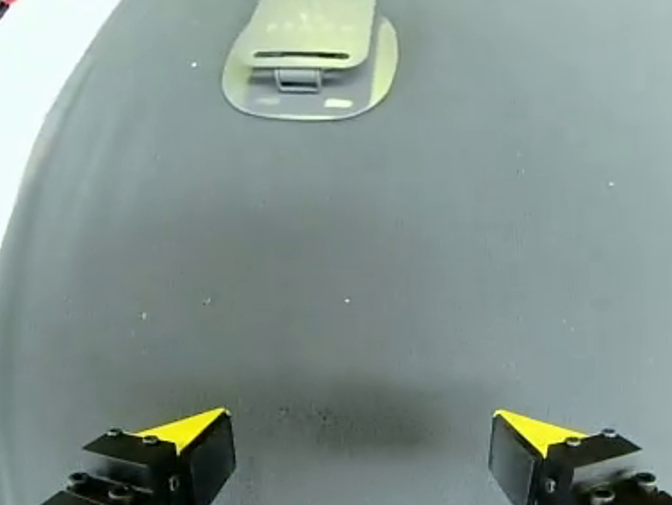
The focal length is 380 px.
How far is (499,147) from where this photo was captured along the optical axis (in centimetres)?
15.0

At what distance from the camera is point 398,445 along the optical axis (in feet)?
0.40

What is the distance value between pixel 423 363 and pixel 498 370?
29mm

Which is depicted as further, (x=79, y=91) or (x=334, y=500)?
(x=79, y=91)

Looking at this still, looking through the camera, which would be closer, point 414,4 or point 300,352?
point 300,352

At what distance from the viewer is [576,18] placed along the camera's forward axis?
175 millimetres

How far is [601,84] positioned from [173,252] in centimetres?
23.6

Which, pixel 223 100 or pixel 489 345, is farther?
pixel 223 100

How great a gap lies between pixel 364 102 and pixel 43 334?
0.19 meters

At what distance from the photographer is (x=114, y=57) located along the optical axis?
0.18 metres

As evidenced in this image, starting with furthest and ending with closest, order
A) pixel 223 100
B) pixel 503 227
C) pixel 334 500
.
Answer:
pixel 223 100 > pixel 503 227 > pixel 334 500

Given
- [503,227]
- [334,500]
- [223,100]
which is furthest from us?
[223,100]

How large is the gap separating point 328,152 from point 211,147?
2.06 inches

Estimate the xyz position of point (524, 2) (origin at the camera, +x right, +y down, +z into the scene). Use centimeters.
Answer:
(11.4, -16.2, 17.8)

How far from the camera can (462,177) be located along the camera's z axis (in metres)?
0.15

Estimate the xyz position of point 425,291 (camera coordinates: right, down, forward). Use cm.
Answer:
(3.3, 1.4, 13.5)

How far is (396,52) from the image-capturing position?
16.5 cm

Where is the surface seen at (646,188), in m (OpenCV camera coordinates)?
(0.157, -0.037, 0.143)

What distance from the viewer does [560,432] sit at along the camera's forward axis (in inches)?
2.86

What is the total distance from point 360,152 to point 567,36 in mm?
159

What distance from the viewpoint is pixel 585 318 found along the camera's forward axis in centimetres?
12.9

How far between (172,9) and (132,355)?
8.01 inches

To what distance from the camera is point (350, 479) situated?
11.9 cm
